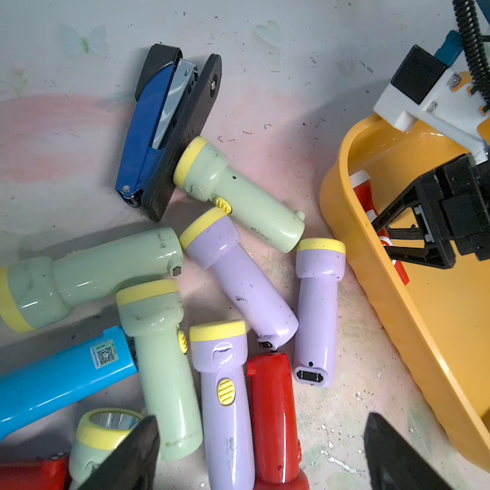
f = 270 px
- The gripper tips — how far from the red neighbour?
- 5.4 in
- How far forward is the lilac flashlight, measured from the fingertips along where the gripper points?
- 3.0 in
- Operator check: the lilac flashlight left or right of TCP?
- Left
